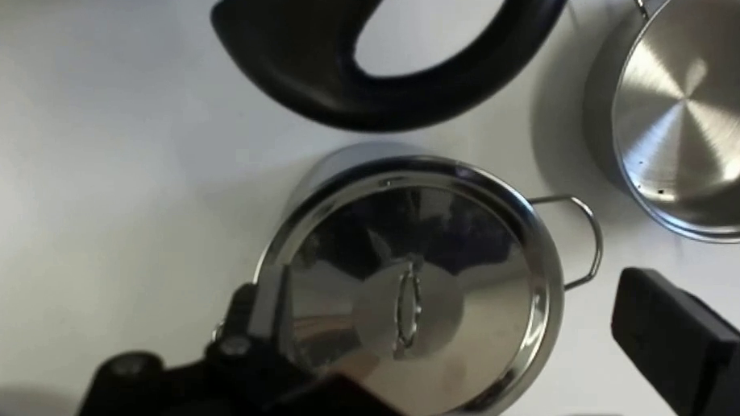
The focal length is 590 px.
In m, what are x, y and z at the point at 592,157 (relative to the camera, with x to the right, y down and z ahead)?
(0.092, -0.021, 0.250)

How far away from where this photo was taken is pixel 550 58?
0.242m

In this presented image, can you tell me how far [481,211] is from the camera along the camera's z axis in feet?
0.594

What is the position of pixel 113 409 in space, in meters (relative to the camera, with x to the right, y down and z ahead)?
(-0.042, 0.033, 0.094)

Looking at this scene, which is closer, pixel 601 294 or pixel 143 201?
pixel 143 201

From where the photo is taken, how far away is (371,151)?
0.238m

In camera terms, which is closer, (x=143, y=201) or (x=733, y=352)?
(x=733, y=352)

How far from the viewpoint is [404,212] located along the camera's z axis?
180mm

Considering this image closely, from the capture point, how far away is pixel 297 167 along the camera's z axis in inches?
9.49

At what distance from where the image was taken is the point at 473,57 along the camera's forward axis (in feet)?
0.425

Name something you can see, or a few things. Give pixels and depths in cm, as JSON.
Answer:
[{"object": "thin upright loop handle", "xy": [407, 309], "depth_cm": 18.5}]

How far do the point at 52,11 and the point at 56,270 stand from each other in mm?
104

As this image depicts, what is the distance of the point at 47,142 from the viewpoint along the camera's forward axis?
0.229m

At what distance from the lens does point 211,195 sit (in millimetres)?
240

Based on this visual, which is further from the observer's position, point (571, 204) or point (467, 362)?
point (571, 204)

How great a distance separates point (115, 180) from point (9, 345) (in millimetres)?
89

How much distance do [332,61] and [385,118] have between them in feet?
0.055

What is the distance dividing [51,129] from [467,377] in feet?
0.601
